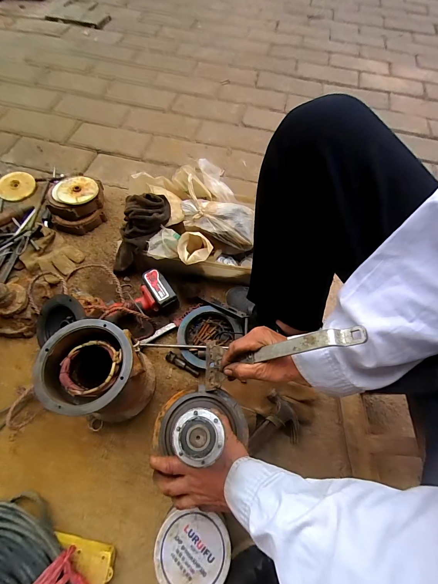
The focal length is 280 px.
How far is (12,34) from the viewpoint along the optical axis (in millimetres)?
1442

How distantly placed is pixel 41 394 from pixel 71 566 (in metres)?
0.292

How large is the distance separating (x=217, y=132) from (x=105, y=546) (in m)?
1.175

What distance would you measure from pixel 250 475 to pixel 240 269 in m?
0.424

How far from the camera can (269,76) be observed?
3.934 feet

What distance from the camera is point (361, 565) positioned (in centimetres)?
21.4

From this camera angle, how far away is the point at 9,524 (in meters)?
0.442

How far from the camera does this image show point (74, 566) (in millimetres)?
451

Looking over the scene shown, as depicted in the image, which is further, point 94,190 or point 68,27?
point 68,27

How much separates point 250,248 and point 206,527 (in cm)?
55.0

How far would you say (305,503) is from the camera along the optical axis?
28.5cm

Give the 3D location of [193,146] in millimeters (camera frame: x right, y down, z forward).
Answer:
(-93, -526, 1003)

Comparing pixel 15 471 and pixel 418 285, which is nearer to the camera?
pixel 418 285

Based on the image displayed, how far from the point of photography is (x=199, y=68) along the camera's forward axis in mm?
1222

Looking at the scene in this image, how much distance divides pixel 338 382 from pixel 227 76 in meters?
1.311

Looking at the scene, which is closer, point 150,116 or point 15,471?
point 15,471

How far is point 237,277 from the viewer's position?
0.708m

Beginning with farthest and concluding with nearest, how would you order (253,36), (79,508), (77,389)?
(253,36), (79,508), (77,389)

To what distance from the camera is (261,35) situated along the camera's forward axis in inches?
54.15

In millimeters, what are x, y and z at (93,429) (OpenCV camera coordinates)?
(-256, 280, 563)

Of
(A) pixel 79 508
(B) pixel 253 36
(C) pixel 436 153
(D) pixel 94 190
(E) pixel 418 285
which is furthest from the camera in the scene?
(B) pixel 253 36

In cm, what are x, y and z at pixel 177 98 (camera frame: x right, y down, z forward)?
(-16.3, -75.4, 107.7)

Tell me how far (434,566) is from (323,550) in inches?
3.32
